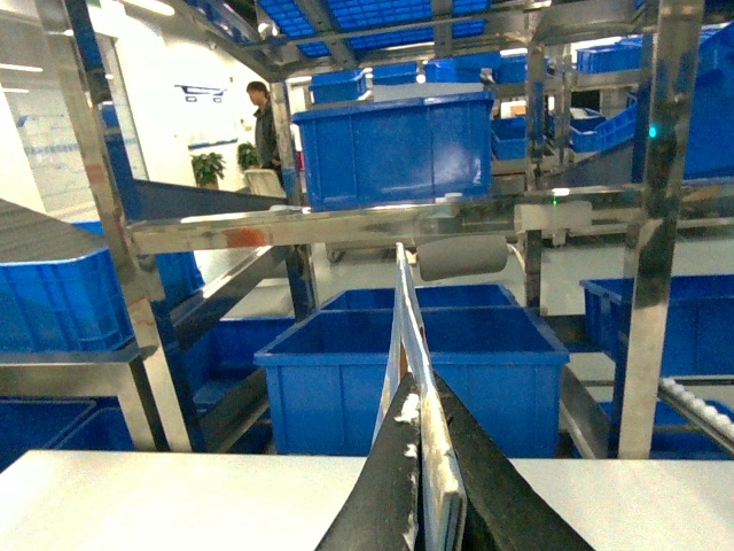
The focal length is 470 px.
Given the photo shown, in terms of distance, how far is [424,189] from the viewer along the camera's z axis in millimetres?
803

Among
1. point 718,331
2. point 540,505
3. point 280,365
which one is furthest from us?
point 718,331

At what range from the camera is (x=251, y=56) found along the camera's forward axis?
1011 millimetres

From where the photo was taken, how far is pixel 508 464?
7.1 centimetres

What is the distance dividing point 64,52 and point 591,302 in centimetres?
119.7

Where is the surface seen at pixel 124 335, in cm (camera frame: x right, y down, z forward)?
(-42.5, 8.4, 76.9)

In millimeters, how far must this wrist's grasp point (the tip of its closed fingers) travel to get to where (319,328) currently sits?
925

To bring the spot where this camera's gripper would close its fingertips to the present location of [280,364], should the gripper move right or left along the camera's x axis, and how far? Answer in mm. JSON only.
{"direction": "left", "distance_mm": 159}

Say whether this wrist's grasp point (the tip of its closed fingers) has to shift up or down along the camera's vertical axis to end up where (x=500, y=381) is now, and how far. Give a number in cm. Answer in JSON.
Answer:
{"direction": "down", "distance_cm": 11.5}

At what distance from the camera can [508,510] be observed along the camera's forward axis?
63mm

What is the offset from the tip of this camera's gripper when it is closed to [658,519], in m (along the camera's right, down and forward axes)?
(0.303, 0.237, 0.408)

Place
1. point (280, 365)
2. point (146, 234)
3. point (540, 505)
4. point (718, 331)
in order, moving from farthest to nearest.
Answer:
point (718, 331) → point (280, 365) → point (146, 234) → point (540, 505)

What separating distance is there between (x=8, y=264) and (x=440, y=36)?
918mm

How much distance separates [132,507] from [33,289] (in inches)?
14.70

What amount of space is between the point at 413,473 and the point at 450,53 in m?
1.214

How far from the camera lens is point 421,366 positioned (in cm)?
9.6

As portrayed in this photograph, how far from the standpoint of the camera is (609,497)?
0.540m

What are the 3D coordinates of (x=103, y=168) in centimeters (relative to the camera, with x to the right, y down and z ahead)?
(-34.2, -14.7, 57.1)

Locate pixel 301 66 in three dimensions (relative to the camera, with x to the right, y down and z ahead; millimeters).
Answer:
(-190, -541, 1129)

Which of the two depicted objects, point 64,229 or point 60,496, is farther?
point 64,229

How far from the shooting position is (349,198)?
82.3 centimetres

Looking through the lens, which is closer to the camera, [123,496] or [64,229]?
[123,496]

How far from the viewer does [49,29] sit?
1.725 ft

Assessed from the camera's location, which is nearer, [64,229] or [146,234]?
[146,234]

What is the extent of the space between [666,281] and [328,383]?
0.467 meters

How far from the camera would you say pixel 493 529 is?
0.199 feet

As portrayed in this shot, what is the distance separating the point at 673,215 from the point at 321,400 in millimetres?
523
